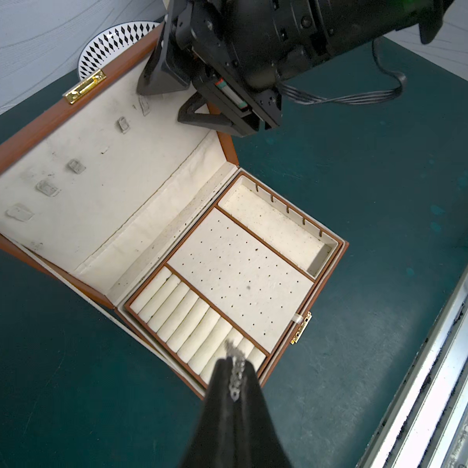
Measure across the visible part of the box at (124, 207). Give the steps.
True size ≈ 27.9 cm
Edge pixels: (43, 113), (269, 374)
Size in the image = √((269 - 43)² + (374 - 113)²) = 345 px
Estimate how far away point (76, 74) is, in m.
0.502
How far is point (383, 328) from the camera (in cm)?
34.0
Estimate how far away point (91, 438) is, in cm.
29.1
